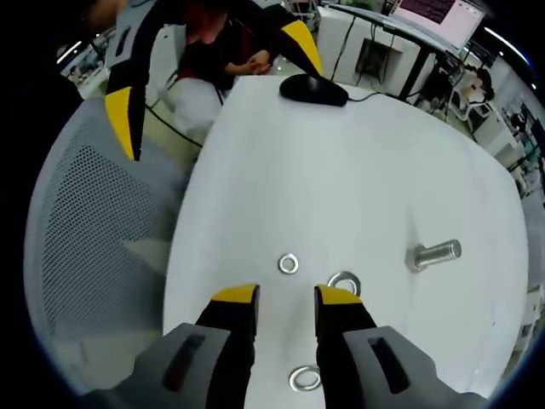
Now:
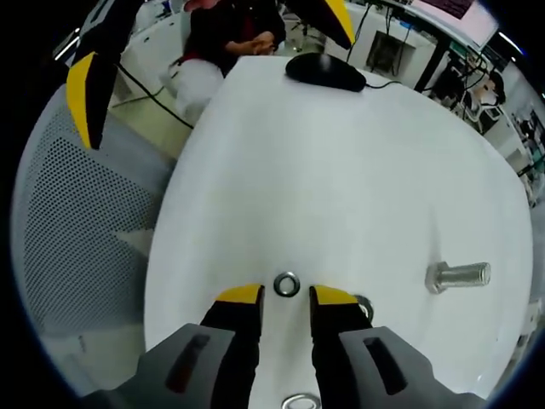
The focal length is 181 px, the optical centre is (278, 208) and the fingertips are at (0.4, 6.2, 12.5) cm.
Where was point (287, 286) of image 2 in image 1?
[288, 265]
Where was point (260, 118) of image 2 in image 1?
[260, 135]
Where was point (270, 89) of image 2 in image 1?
[266, 108]
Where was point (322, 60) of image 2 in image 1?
[310, 81]
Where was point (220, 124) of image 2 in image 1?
[226, 141]
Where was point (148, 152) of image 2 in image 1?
[167, 162]
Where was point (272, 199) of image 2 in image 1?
[271, 202]
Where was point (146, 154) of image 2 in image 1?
[165, 163]
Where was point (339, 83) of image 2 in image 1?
[326, 100]
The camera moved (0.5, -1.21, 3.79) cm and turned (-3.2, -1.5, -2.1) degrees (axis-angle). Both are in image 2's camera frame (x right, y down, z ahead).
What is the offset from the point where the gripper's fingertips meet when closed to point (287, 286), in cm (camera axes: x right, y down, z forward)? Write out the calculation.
Same point in image 1: (288, 265)
Lens distortion: too large to triangulate
Estimated depth ≈ 12.2 cm
Right of the camera ≈ 0.6 cm
Down from the camera ≈ 5.6 cm
From the fingertips = (right, down, depth) - fingertips = (0.6, 5.6, 12.2) - (0.4, 6.2, 12.5) = (0.2, -0.6, -0.3) cm
Between the fingers? yes
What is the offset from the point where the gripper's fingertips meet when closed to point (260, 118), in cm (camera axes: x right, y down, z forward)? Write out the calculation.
Same point in image 1: (260, 135)
Lens distortion: small
With the camera's turn undone = (260, 135) rotated by (3.2, 1.5, 2.1) degrees = (267, 123)
Disparity in x = 267 - 260 = 7 px, too small to triangulate
Estimated depth ≈ 17.2 cm
Right of the camera ≈ -1.9 cm
Down from the camera ≈ -9.4 cm
From the fingertips = (right, down, depth) - fingertips = (-1.9, -9.4, 17.2) - (0.4, 6.2, 12.5) = (-2.3, -15.6, 4.7) cm
Between the fingers? no
